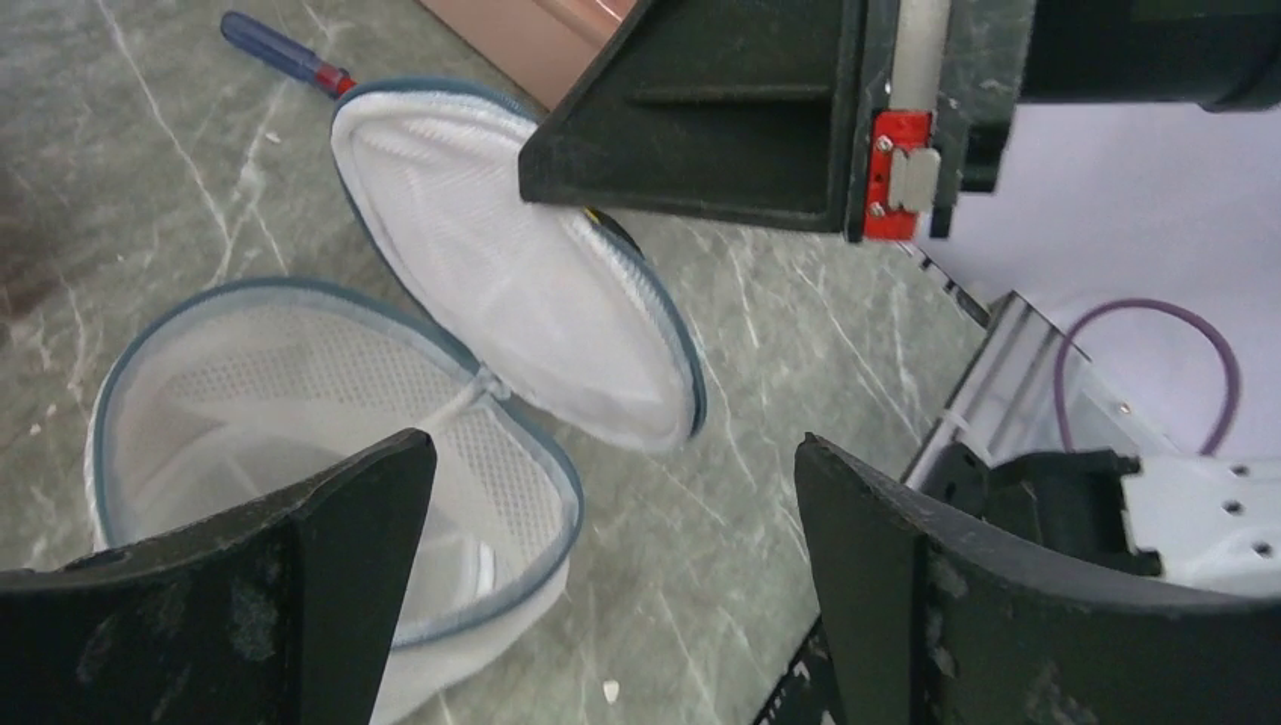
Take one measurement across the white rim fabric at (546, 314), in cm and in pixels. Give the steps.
True size ≈ 12.7 cm
Opposite edges: (388, 91), (642, 449)
Size in pixels = sqrt((642 - 388)^2 + (449 - 91)^2) = 439 px
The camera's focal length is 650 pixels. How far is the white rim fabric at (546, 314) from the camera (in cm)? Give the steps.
Distance = focal length * true size / size in pixels = 650 * 12.7 / 439 = 18.8 cm
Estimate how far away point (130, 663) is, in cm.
6.1
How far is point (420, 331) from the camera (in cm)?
27.5
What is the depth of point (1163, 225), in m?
0.481
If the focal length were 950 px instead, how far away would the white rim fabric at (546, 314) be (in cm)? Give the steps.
Distance = focal length * true size / size in pixels = 950 * 12.7 / 439 = 27.5 cm
